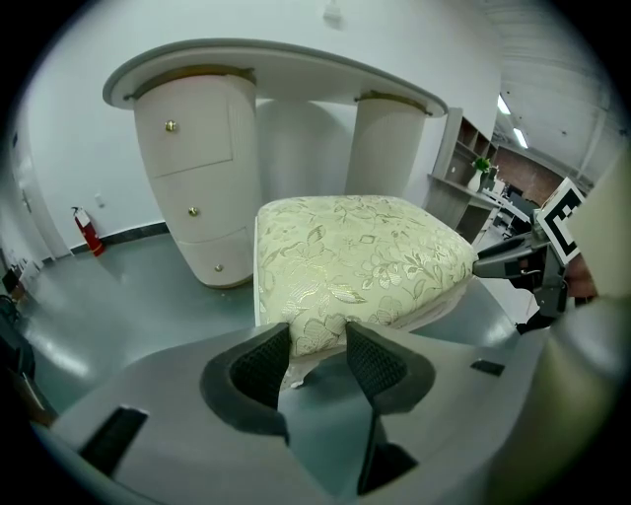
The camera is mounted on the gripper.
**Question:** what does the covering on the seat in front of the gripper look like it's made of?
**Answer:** it looks like a shiny cream fabric with a woven floral pattern.

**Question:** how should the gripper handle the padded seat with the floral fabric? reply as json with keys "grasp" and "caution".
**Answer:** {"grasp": "close the jaws gently on the edge of the seat", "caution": "avoid snagging or tearing the patterned fabric"}

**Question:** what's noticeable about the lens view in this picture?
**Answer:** wide fisheye distortion with dark corners

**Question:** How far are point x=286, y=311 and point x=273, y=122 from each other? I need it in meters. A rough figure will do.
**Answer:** approx. 0.91 metres

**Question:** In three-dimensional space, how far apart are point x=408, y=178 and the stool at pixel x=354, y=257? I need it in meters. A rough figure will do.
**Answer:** approx. 0.64 metres

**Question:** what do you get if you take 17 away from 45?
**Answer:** taking 17 away from 45 leaves 28.

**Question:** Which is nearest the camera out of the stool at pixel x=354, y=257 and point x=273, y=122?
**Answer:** the stool at pixel x=354, y=257

